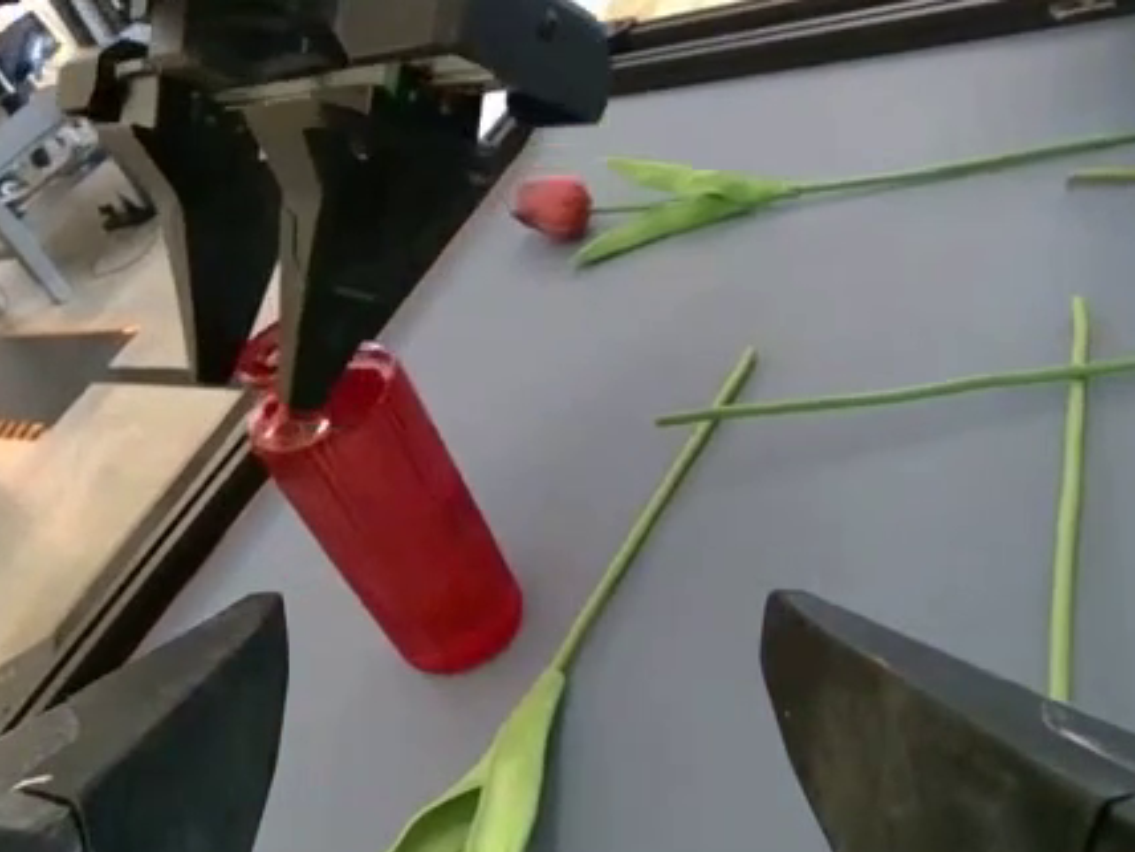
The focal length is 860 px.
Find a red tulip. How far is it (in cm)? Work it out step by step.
Pixel: (552, 200)
Endpoints: (515, 208), (590, 208)
Span in the image = 590 - 515 = 75 px
Actual span ≈ 4.2 cm
Distance = focal length · actual span / span in the image = 860 · 4.2 / 75 = 48.2 cm
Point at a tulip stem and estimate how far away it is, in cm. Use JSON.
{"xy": [929, 173], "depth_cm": 40.2}
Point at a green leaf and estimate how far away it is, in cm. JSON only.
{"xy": [510, 797], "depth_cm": 25.4}
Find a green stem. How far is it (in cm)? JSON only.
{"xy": [1064, 372], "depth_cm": 29.7}
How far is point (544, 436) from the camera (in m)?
0.38
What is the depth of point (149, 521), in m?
1.94
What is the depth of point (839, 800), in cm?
8.9
